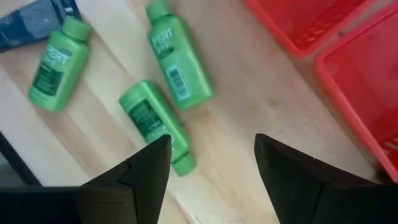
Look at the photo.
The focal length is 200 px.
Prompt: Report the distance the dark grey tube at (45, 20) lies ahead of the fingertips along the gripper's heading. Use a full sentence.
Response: Projected onto the approach axis, the distance from the fingertips to the dark grey tube at (45, 20) comes to 0.132 m.

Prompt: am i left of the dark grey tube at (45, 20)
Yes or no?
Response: no

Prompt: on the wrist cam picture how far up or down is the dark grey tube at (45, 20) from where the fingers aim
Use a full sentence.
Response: In end-effector coordinates, the vertical delta from the gripper's pointing axis to the dark grey tube at (45, 20) is 0.071 m up.

